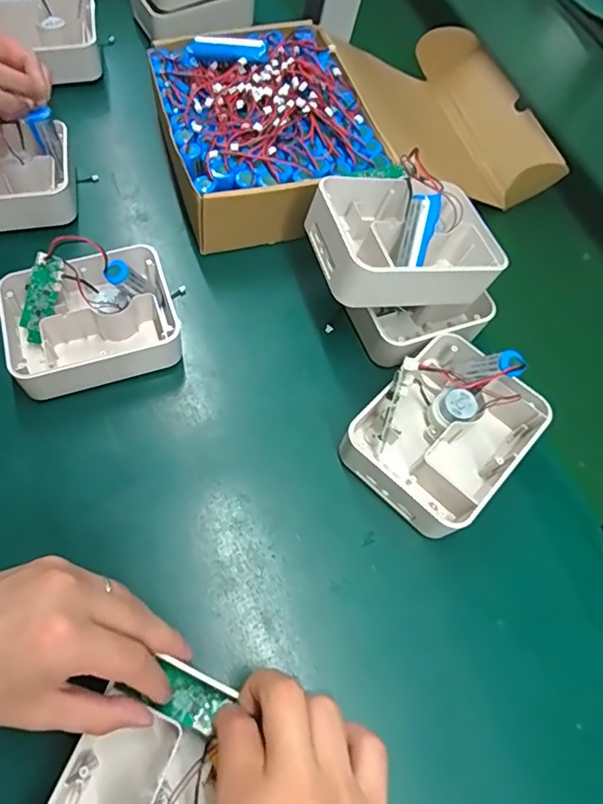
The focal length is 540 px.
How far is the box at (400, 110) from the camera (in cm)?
52.9
